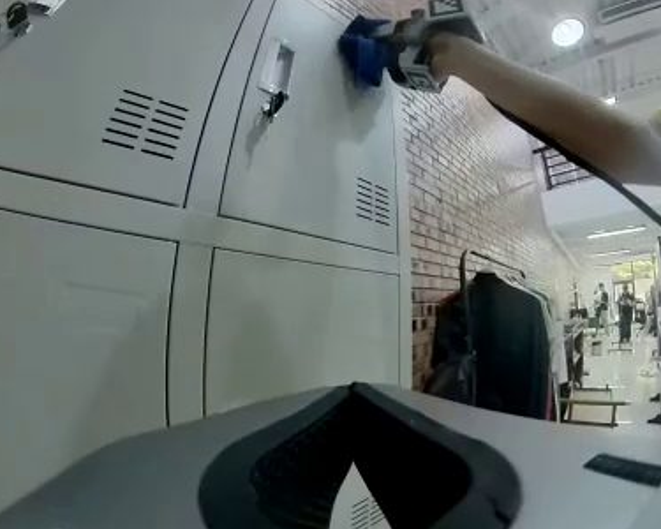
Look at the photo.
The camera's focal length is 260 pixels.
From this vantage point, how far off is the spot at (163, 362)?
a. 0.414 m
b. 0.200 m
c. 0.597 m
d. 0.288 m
b

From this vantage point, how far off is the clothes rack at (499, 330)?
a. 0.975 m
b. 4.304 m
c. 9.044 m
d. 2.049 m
a

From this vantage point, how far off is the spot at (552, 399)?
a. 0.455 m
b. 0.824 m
b

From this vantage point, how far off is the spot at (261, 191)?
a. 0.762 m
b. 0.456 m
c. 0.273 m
c

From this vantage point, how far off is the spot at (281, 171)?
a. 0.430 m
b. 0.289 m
b

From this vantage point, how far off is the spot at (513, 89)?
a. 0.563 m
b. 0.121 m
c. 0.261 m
c

